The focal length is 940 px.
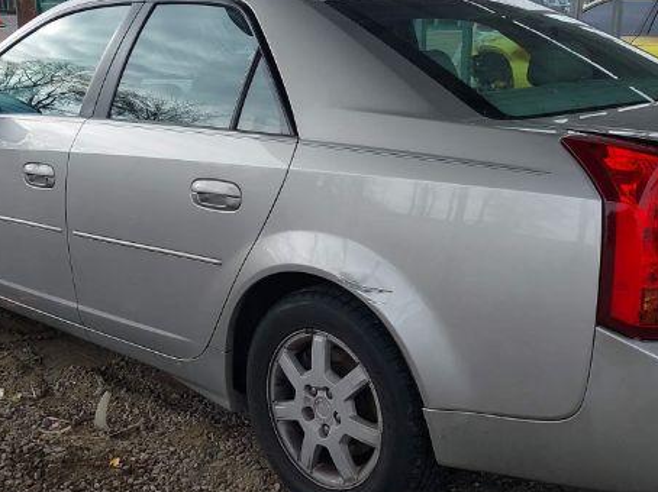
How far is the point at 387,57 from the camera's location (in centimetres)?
265

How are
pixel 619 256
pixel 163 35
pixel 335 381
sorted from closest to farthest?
1. pixel 619 256
2. pixel 335 381
3. pixel 163 35

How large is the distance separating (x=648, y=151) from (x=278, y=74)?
3.87 ft

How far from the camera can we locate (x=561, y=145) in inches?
84.5

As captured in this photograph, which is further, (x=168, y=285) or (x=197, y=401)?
(x=197, y=401)

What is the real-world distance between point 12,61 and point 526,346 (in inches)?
106

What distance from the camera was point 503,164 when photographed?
2.19m

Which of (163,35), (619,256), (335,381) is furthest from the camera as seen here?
(163,35)

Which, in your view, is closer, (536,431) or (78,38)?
(536,431)

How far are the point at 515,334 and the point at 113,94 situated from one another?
5.92 ft

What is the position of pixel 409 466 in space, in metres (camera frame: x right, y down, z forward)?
(0.21, 0.59, 2.47)

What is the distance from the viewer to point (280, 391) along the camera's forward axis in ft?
9.21

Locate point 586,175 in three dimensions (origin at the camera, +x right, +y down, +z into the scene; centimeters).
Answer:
(58, -16, 207)

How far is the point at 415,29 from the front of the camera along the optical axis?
112 inches

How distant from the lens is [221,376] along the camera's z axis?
2.97 m

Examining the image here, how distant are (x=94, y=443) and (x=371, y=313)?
4.56ft

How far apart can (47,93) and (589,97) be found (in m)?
2.06

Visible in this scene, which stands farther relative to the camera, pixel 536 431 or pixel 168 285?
pixel 168 285

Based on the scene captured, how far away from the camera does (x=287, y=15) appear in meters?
2.87

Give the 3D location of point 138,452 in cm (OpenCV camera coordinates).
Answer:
(-65, 71, 328)

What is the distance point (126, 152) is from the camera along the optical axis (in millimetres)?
3112

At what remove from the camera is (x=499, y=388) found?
87.3 inches

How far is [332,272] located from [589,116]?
809 millimetres
